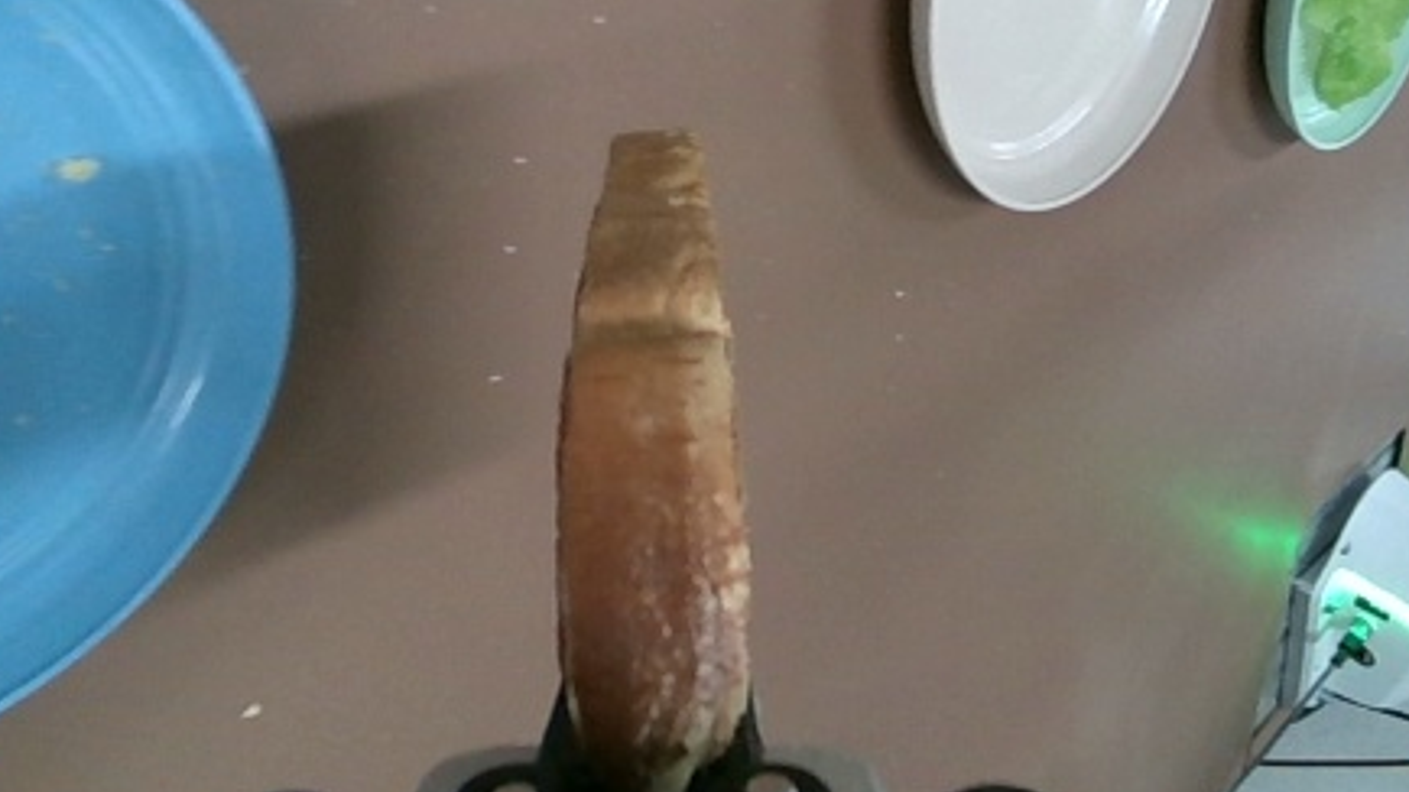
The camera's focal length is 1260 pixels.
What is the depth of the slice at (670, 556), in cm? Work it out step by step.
Actual size ~ 1.8 cm
Edges: (560, 556), (748, 556)
Size in the image = 748 - 560 = 188 px
Distance = focal length * actual size / size in the image = 1260 * 1.8 / 188 = 12.1 cm
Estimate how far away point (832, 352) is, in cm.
49.5
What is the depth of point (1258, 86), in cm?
68.3
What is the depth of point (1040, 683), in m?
0.728
